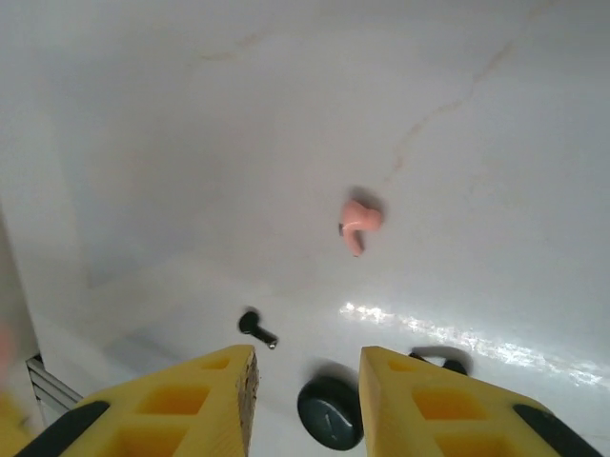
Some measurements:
Operator: If objects are stored in an array ordered by image column, with index 0 at the left, which gets the last index: the black bud at [257, 327] or the loose pink bud at [361, 220]?
Robot: the loose pink bud
Operator: Does the loose pink bud at [361, 220] sit sideways between the black bud at [257, 327] and the image's right edge?
Robot: yes
